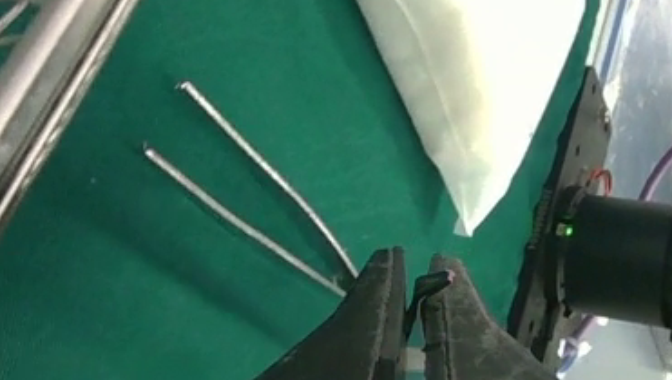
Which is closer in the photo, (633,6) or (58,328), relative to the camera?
(58,328)

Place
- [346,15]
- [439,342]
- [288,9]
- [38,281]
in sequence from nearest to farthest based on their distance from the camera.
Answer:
[439,342] → [38,281] → [288,9] → [346,15]

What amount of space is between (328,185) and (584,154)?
0.783 feet

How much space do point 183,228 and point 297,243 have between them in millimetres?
44

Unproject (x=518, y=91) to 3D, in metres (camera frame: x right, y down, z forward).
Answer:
(0.061, -0.033, 0.256)

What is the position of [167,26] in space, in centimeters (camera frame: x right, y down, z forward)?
(-3.5, -3.5, 17.2)

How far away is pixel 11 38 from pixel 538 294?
1.112 ft

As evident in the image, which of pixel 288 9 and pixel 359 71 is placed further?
pixel 359 71

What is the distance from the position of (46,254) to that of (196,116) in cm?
4.7

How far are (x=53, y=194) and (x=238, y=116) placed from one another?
54 millimetres

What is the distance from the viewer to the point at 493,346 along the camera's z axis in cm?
9.4

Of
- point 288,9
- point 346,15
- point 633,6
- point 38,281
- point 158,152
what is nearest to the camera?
point 38,281

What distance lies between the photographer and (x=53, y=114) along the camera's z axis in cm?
7.3

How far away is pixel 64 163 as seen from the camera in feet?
0.505

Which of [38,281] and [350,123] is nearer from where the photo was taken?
[38,281]

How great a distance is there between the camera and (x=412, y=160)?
0.270 meters

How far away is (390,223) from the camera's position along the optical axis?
264mm

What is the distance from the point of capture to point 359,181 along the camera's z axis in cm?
24.5

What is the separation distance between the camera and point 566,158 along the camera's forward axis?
0.399 metres

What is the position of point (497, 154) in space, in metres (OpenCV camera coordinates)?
(0.056, -0.012, 0.266)

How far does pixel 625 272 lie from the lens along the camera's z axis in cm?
36.5

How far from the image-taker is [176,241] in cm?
18.1
